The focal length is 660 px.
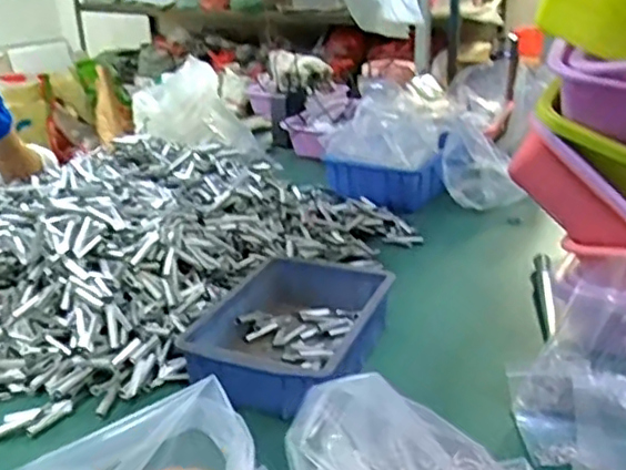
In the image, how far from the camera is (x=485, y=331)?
84.7 cm

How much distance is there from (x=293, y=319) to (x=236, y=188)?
0.812 feet

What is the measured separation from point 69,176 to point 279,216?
311mm

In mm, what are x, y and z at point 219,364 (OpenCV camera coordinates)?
(-96, 132, 678)

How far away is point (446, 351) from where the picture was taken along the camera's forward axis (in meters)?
0.809

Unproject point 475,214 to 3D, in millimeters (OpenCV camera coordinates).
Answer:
(291, -37, 1189)

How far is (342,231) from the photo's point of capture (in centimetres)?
105.0

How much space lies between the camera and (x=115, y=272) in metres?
0.800

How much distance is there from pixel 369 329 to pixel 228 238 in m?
0.243

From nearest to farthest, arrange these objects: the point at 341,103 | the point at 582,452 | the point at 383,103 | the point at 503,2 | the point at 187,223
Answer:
the point at 582,452 → the point at 187,223 → the point at 383,103 → the point at 341,103 → the point at 503,2

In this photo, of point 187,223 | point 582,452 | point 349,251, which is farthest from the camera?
point 349,251

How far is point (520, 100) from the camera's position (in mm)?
1338

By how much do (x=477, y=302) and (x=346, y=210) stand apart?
0.957ft

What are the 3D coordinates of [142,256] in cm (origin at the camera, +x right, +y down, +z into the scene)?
(-21.4, 2.7, 83.4)

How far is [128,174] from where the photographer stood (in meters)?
1.003

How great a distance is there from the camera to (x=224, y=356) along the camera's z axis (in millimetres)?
673

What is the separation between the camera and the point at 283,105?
61.48 inches

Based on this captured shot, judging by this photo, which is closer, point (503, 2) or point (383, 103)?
point (383, 103)

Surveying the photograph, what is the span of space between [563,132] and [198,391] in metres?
0.434

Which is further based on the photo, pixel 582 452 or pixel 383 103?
pixel 383 103

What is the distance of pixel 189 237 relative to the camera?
87.6 cm

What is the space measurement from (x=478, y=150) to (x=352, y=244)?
0.361 meters

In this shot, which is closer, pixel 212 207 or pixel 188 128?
pixel 212 207
